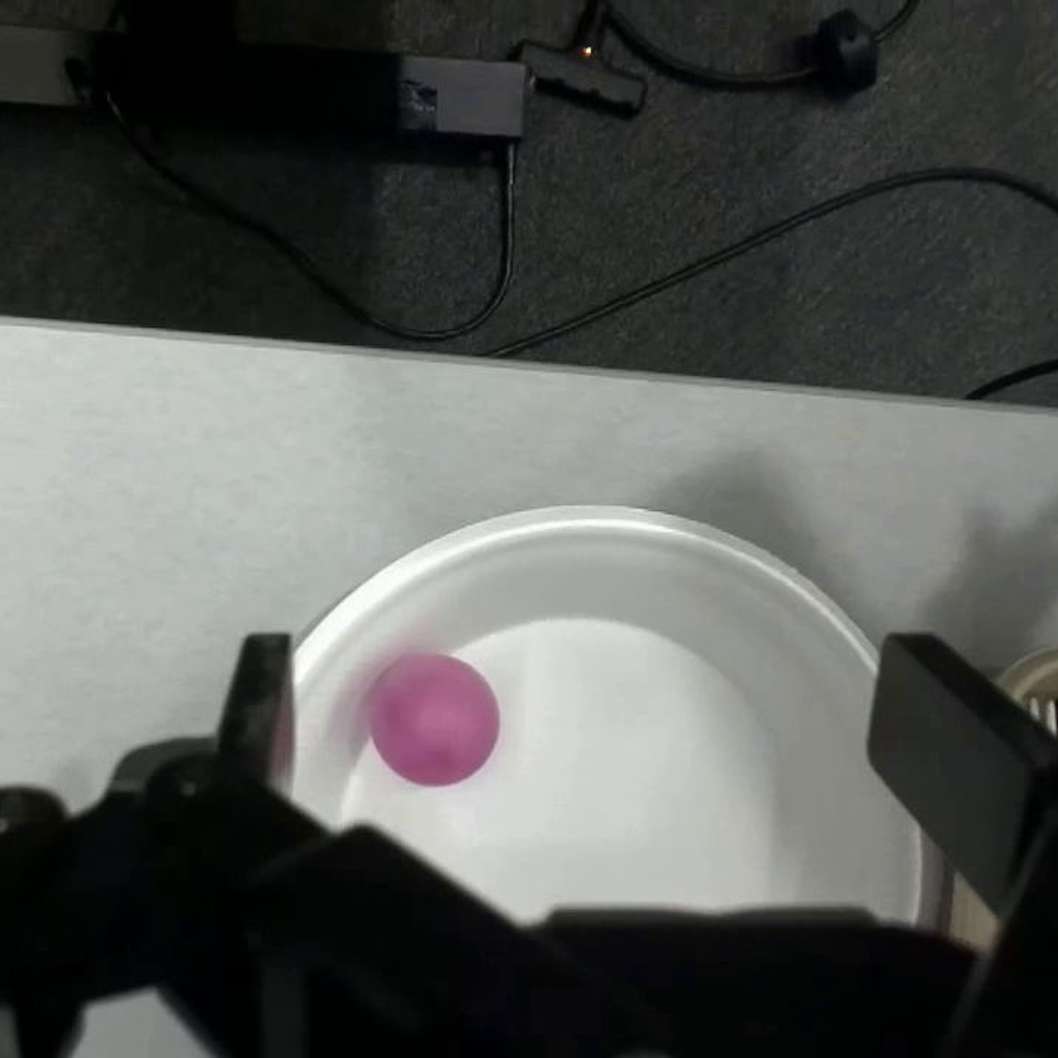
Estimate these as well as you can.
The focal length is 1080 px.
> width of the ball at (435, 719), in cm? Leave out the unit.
4.1
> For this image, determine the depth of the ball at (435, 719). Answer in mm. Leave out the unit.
318
